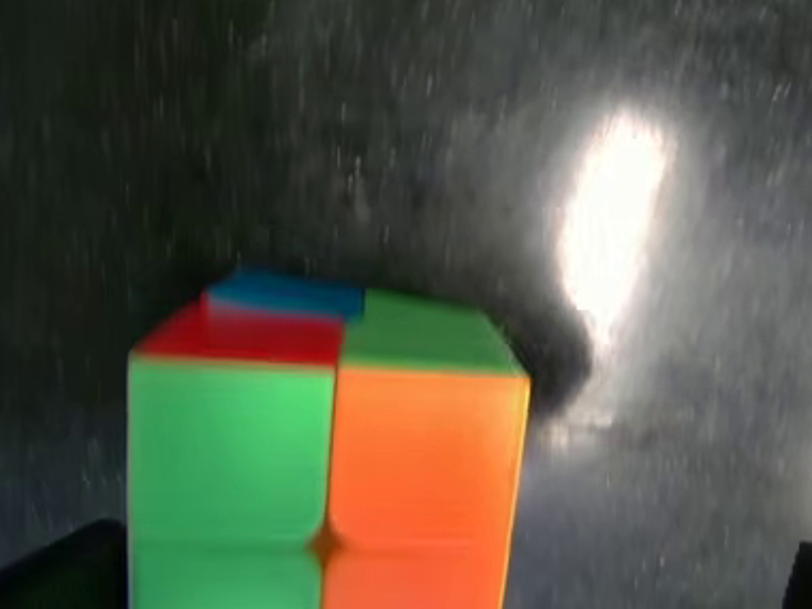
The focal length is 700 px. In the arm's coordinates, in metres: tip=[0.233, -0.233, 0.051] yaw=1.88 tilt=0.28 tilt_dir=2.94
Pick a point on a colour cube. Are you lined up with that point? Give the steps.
Colour cube: pixel (325, 501)
Where the gripper would land: (472, 537)
Offset right in the image ≈ -0.020 m
Offset up in the image ≈ 0.007 m
Image right, in the arm's axes = (cos(yaw), sin(yaw)) = (cos(1.88), sin(1.88)) = (-0.304, 0.953)
Image up, in the arm's axes = (-sin(yaw), cos(yaw)) = (-0.953, -0.304)
Move = offset right * image right + offset up * image up = -0.020 * (-0.304, 0.953) + 0.007 * (-0.953, -0.304) = (-0.001, -0.021) m
Goal = tip + move = (0.233, -0.233) + (-0.001, -0.021) = (0.232, -0.254) m
Length of the move = sqrt((-0.001)^2 + (-0.021)^2) = 0.021 m
Lined up (within 0.02 m)? 0.021 >= 0.02, so no
